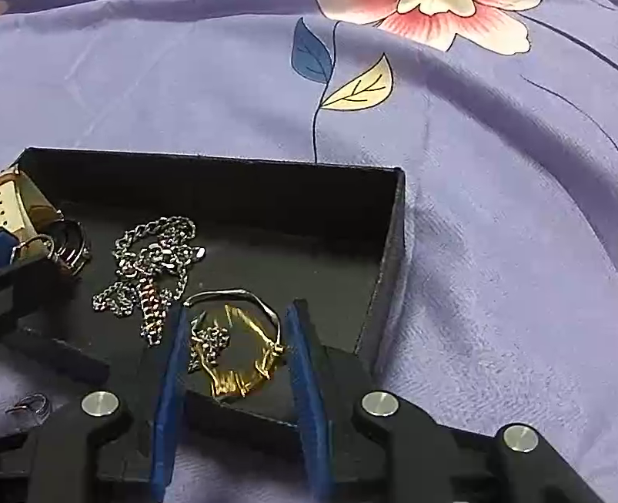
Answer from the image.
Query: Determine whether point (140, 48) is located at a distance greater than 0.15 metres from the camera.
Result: yes
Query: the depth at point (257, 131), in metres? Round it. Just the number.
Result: 0.26
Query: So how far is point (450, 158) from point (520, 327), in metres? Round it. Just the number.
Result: 0.09
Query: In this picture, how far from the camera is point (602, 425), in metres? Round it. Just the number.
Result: 0.14
